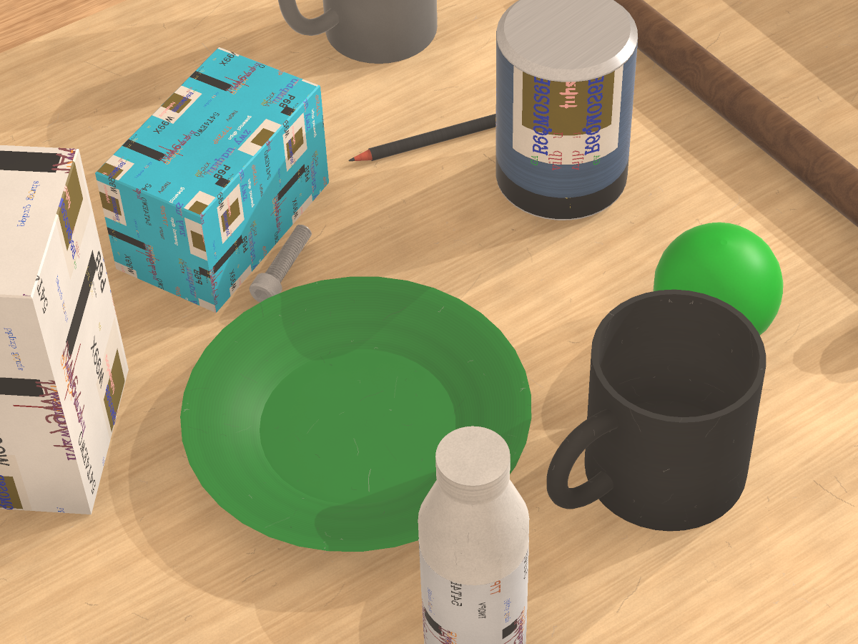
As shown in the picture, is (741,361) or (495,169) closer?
(741,361)

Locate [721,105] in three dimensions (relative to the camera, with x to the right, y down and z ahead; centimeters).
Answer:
(16.7, -12.4, 108.1)

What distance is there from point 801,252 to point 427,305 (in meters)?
0.209

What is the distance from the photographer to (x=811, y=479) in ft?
3.037

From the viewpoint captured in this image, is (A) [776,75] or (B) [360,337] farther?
(A) [776,75]

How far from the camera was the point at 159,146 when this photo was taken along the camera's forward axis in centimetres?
98.5

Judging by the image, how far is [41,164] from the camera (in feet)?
2.807

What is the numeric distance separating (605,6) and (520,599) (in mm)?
343

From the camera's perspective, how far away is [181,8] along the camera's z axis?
1175mm

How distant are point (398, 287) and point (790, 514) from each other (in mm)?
234

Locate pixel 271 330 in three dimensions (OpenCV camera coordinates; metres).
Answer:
(-0.082, 0.005, 0.980)

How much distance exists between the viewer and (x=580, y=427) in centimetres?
85.7

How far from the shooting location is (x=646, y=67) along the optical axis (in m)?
1.128

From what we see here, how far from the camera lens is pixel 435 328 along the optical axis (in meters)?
0.980

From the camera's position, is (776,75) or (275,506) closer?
(275,506)

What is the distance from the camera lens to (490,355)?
3.158ft

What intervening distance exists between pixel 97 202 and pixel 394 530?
11.53 inches
